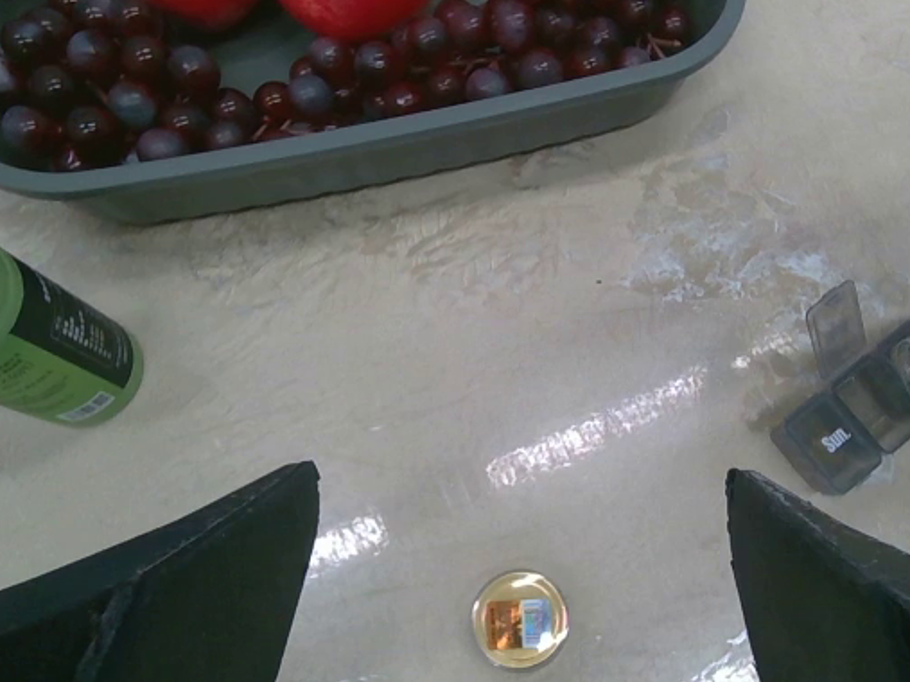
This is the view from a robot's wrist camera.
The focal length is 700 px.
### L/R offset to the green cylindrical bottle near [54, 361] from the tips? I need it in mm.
Roughly 172 mm left.

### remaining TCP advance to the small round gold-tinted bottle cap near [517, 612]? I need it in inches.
Around 1.2 in to go.

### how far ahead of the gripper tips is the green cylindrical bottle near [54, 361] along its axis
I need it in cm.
Still 8.8 cm.

